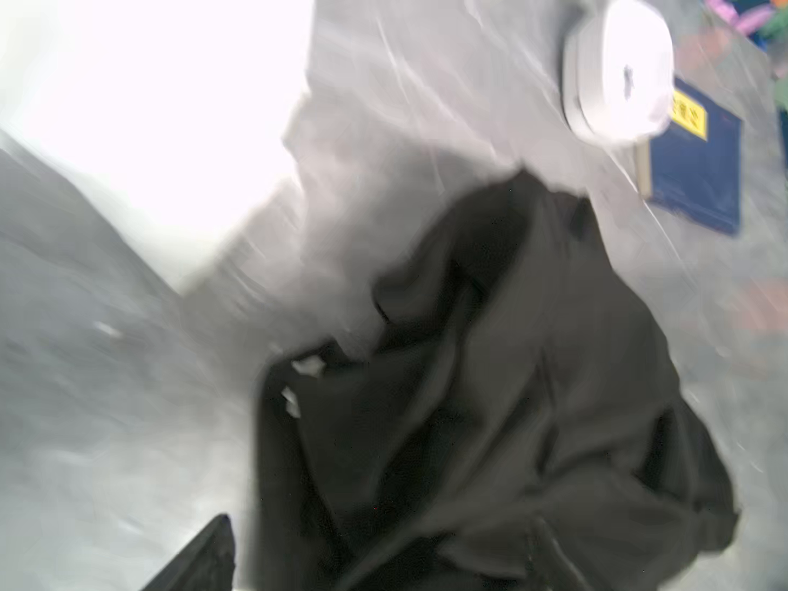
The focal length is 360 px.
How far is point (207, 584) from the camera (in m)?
0.076
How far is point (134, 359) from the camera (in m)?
0.158
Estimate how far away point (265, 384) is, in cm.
18.1
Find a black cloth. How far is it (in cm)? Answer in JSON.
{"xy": [509, 413], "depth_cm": 14.6}
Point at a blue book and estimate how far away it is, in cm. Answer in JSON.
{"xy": [686, 163], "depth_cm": 38.0}
